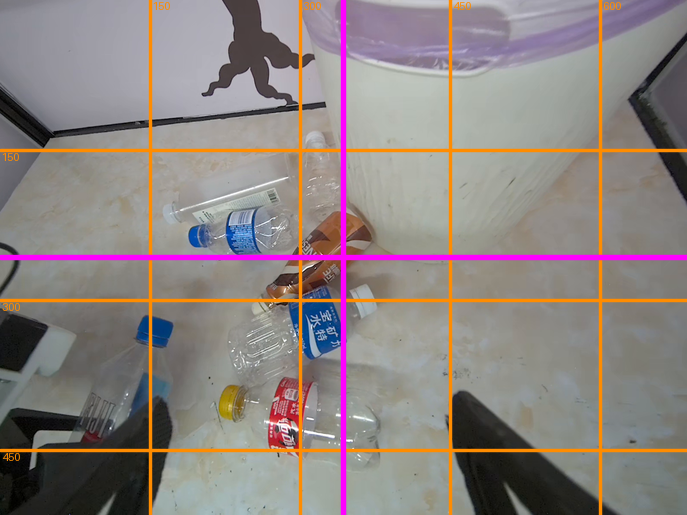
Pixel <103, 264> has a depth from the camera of 42.4 cm.
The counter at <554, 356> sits 32.0 cm from the camera.
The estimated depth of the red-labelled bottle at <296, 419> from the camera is 25.8 cm.
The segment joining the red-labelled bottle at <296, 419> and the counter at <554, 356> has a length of 26.1 cm.
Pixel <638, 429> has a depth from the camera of 29.2 cm.
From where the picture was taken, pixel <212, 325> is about 36.6 cm away.
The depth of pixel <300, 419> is 25.8 cm.
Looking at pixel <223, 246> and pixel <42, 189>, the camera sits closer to pixel <223, 246>.
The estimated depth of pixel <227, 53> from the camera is 48.7 cm.
